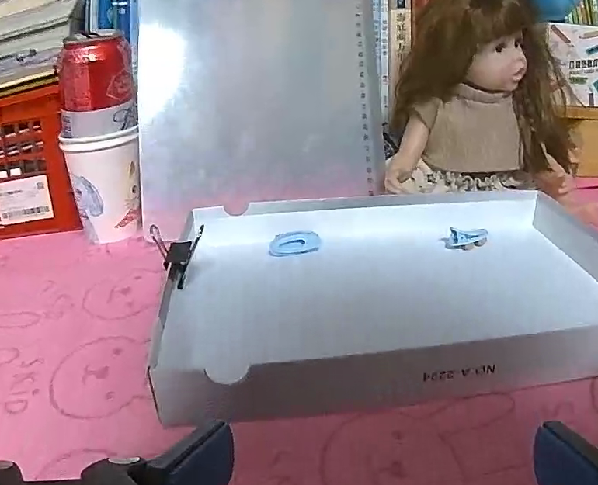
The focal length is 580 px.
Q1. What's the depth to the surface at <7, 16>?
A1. 0.465m.

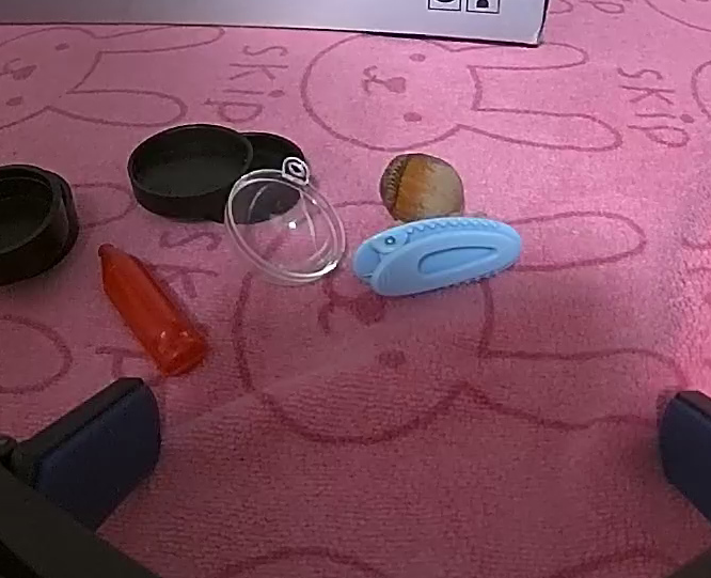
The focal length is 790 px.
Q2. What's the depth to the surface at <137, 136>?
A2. 0.241m.

